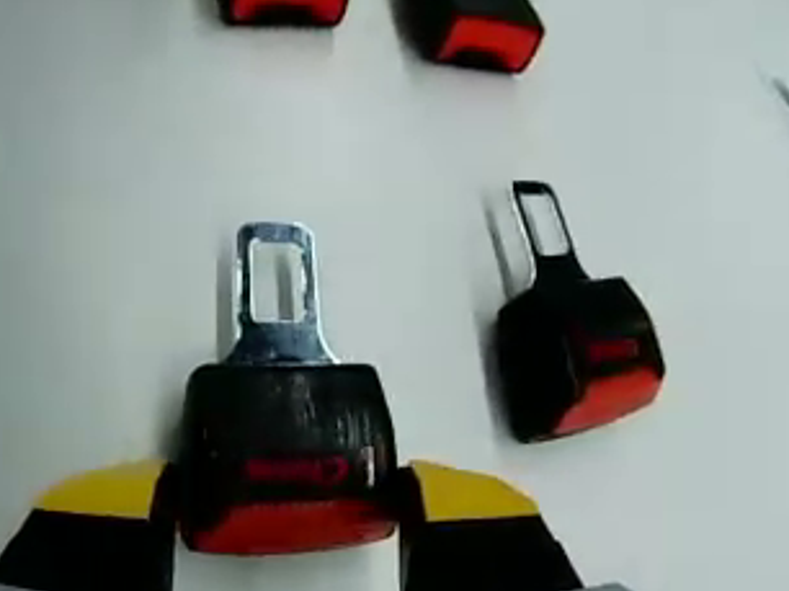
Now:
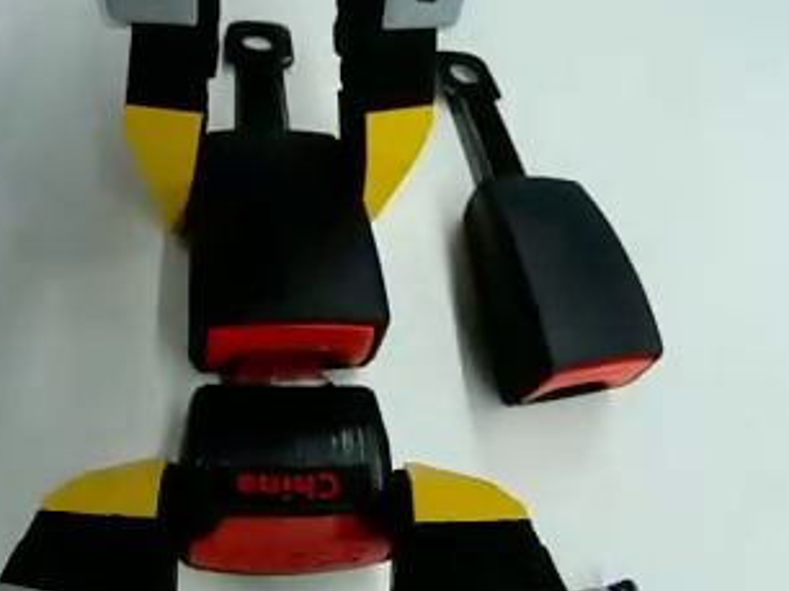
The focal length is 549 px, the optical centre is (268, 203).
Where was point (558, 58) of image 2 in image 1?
out of view
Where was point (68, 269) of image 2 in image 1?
out of view
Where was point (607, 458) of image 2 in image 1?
[520, 120]
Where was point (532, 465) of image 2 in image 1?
[457, 106]
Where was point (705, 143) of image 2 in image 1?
out of view
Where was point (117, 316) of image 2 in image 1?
out of view
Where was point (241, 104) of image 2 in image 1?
out of view
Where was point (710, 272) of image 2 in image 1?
[609, 47]
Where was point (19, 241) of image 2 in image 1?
out of view
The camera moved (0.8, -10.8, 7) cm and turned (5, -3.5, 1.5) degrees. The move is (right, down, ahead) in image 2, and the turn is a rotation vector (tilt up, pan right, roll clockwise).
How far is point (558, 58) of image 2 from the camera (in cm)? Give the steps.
Match in image 1: out of view, so can't triangulate
Depth by eye ≈ 27.0 cm
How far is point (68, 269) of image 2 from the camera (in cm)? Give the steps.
Match in image 1: out of view, so can't triangulate
Depth by eye ≈ 17.0 cm
